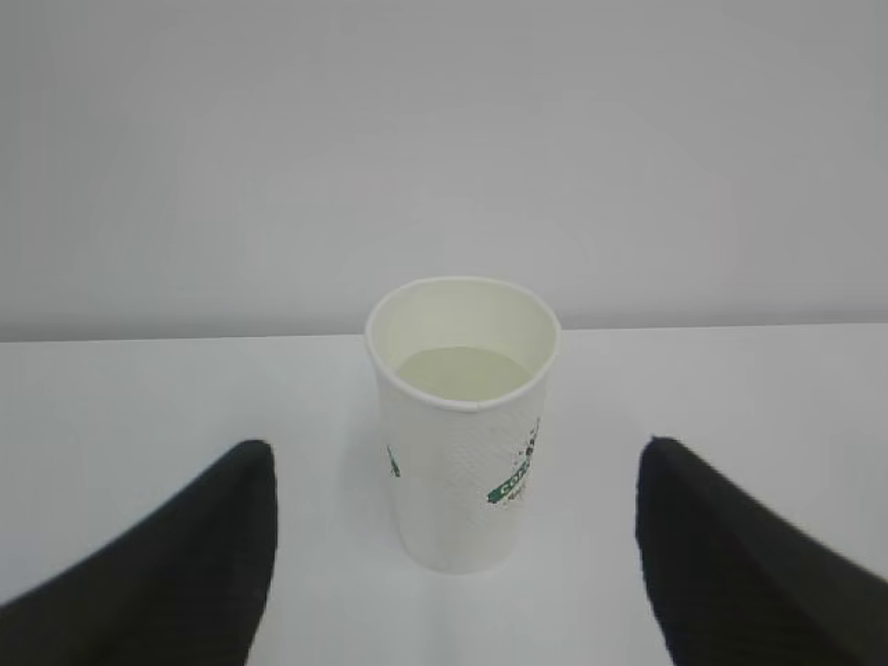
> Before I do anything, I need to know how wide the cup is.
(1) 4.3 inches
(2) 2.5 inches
2
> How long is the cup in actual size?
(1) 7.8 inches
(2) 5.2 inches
2
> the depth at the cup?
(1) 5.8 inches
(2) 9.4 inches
2
